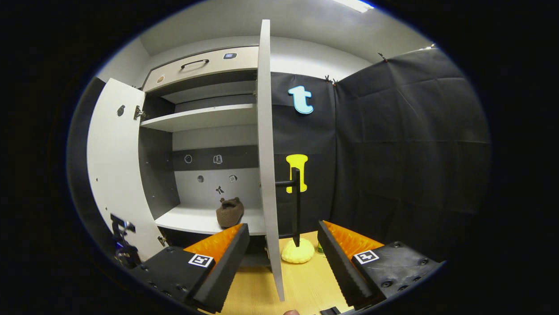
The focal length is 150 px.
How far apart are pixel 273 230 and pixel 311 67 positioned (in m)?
1.565

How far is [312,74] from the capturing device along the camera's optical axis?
3.838ft

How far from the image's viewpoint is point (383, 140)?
730 millimetres

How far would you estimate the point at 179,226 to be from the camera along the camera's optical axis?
15.40 inches

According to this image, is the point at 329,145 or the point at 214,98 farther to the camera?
the point at 329,145

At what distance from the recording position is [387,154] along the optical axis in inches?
27.36

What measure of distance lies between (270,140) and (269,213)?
3.63 inches

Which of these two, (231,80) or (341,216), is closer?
(231,80)

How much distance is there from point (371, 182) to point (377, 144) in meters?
0.295

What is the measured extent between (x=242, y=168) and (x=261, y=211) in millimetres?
249

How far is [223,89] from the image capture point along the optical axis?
0.519 meters

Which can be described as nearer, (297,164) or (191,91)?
(191,91)

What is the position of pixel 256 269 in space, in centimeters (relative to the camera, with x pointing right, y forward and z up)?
(-11.4, 48.5, -61.0)

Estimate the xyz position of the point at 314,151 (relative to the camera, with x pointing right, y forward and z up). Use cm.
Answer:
(28.4, 114.4, 5.9)

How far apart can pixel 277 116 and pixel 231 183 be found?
0.668 m

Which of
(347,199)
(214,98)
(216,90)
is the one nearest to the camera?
(216,90)

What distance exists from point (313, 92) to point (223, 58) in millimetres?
961

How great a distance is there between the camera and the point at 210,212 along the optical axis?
0.565 meters

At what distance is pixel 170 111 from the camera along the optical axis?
547mm

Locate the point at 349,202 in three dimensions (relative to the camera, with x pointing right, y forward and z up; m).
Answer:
(0.586, 1.033, -0.421)

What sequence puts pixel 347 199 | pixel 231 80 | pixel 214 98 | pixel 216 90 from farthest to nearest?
pixel 347 199 → pixel 214 98 → pixel 216 90 → pixel 231 80

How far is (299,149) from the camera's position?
110.8 cm

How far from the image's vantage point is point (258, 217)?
53.7cm
